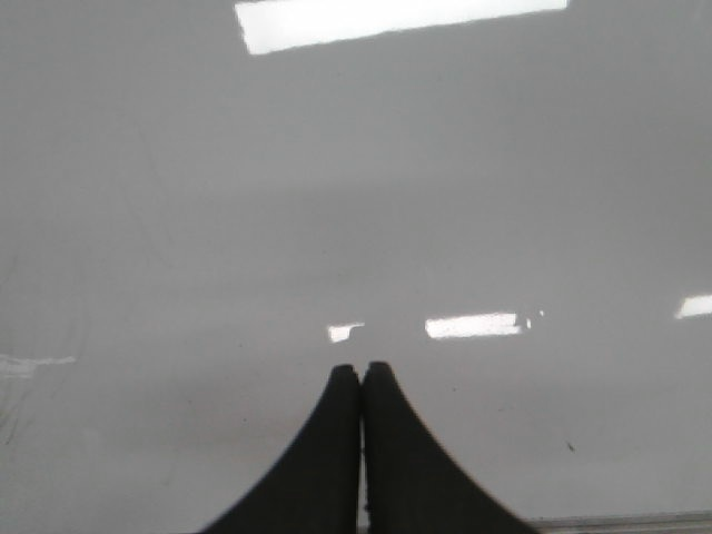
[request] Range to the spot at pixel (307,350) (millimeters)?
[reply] 205 mm, roughly.
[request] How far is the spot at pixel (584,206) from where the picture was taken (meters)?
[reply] The spot at pixel (584,206) sits about 0.204 m away.
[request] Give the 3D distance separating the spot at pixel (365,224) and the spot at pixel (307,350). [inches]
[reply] I get 2.1 in.
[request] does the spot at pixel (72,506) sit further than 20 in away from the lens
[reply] no
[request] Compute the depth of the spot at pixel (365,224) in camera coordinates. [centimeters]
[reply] The depth is 20.7 cm.
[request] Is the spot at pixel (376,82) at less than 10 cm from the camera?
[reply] no
